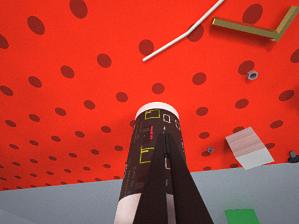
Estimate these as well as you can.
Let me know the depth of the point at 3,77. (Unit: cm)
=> It's 19.0 centimetres away.
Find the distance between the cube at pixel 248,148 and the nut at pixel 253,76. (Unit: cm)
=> I'd say 10.4 centimetres.
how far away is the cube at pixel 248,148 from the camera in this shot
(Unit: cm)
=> Depth: 20.1 centimetres.
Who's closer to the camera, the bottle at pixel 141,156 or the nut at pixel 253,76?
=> The bottle is in front.
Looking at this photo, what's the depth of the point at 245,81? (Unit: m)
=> The depth is 0.175 metres.
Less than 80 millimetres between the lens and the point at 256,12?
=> No.
